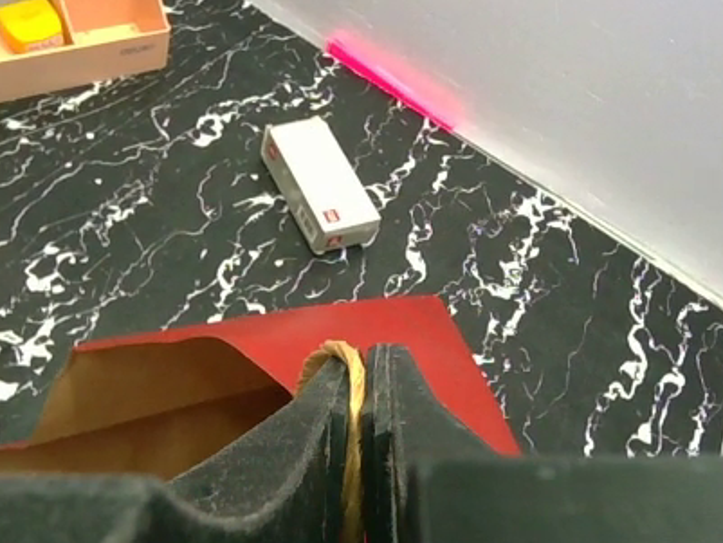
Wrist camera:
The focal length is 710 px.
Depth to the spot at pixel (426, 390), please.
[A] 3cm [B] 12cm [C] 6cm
[B] 12cm
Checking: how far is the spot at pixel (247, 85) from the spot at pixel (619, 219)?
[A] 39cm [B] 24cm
[A] 39cm
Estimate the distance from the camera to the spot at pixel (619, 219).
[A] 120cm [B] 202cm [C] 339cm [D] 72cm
[D] 72cm
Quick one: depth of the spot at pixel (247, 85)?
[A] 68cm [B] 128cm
[A] 68cm
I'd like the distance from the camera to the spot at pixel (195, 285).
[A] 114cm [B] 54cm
[B] 54cm
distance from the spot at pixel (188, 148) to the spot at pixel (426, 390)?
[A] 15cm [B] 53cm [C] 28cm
[B] 53cm
